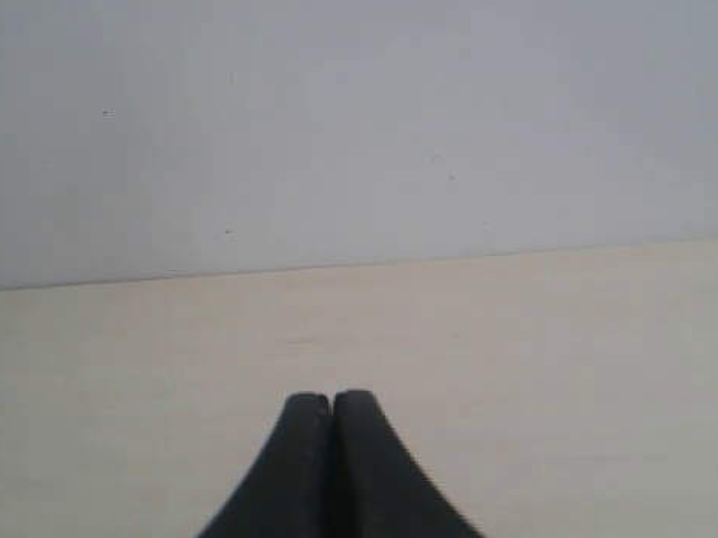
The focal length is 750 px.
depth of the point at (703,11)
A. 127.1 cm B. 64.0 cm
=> B.
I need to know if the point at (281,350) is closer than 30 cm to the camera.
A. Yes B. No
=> B.
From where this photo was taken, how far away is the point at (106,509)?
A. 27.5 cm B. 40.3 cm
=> B.
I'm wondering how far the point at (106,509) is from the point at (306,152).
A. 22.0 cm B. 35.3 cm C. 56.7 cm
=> B.
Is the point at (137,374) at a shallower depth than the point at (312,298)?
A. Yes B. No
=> A.
